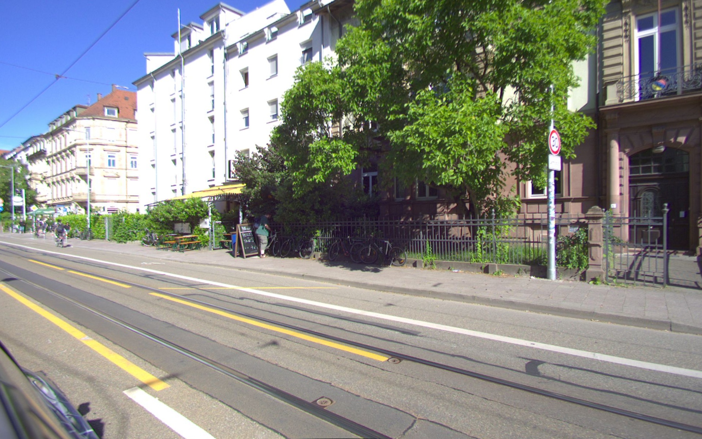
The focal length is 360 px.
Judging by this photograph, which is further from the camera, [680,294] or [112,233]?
[112,233]

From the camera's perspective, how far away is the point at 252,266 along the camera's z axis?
12.7 m

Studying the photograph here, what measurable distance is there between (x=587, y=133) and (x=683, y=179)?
6.02 m

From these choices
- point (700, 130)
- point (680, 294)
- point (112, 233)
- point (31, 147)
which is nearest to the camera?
point (680, 294)

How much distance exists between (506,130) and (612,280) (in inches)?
161

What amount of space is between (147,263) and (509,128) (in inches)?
538

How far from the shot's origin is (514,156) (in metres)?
10.1

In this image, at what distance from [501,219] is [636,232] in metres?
5.02

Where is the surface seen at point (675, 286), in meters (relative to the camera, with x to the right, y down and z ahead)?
(6.87, 1.39, 7.60)

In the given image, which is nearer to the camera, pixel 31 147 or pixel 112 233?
pixel 112 233

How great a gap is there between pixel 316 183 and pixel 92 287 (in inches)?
292

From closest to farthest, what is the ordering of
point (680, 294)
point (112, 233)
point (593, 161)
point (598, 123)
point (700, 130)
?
point (680, 294), point (598, 123), point (700, 130), point (593, 161), point (112, 233)

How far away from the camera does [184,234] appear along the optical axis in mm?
20458

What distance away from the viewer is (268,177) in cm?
1742

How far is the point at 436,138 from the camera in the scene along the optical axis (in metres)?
8.08

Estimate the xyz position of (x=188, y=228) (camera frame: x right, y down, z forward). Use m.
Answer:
(-8.49, 0.54, 19.74)

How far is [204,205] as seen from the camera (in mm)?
18973

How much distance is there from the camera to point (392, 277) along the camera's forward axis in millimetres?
9780

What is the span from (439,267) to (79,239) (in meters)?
31.0

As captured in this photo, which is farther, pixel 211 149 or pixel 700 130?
pixel 211 149

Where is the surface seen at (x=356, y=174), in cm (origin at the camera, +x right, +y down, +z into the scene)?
(60, -236, 2009)

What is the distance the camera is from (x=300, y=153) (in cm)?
1207

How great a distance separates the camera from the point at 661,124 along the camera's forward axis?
39.2 ft
